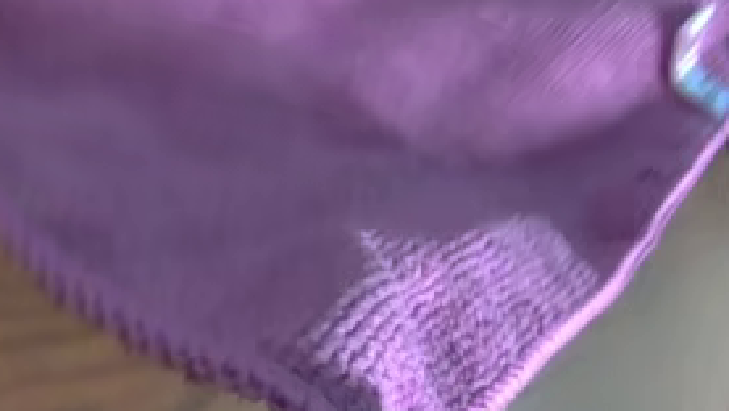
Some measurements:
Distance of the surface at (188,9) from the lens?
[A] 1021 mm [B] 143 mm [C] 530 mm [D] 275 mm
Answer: [D] 275 mm
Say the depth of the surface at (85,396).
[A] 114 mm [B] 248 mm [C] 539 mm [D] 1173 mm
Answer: [B] 248 mm
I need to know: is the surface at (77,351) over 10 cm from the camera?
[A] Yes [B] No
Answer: [A] Yes
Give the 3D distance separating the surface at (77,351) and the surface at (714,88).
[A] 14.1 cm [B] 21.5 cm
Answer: [B] 21.5 cm
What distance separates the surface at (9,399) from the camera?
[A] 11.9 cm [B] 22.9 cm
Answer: [B] 22.9 cm
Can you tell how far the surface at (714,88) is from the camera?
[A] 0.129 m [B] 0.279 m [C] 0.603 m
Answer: [B] 0.279 m
